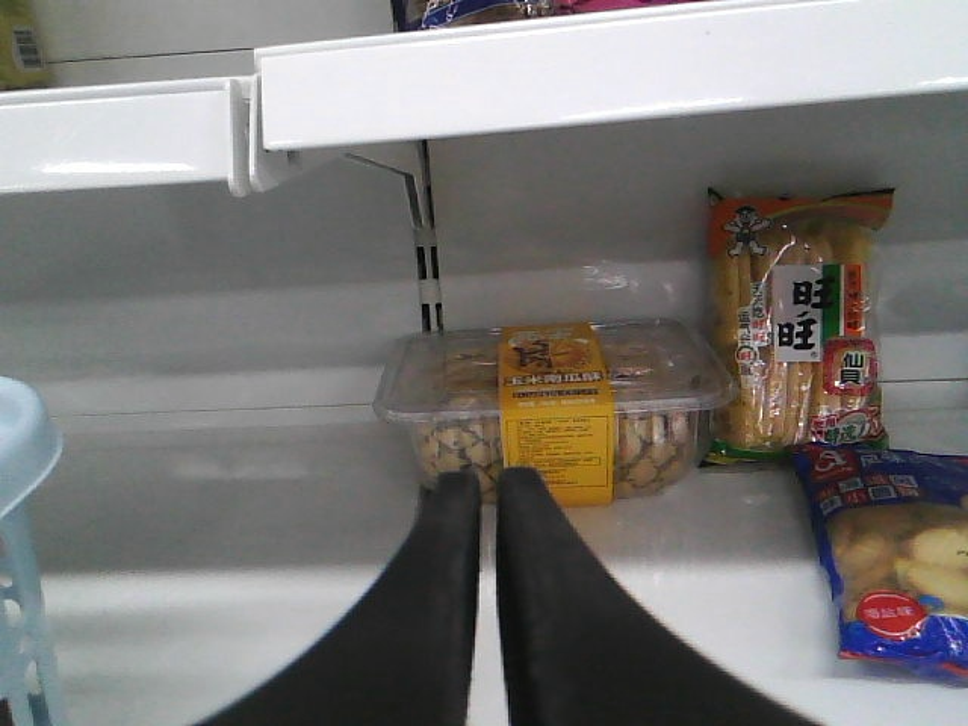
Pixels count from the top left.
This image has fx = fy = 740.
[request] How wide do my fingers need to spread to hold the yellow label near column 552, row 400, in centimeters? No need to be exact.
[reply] Approx. 7 centimeters
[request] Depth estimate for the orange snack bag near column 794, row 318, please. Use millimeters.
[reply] Approx. 542 millimeters
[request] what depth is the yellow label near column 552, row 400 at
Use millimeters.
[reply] Approx. 479 millimeters
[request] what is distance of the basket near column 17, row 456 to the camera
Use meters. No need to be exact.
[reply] Approx. 0.23 meters
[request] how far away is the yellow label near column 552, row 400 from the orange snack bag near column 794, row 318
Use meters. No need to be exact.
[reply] Approx. 0.20 meters
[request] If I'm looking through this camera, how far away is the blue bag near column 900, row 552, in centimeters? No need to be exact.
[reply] Approx. 40 centimeters
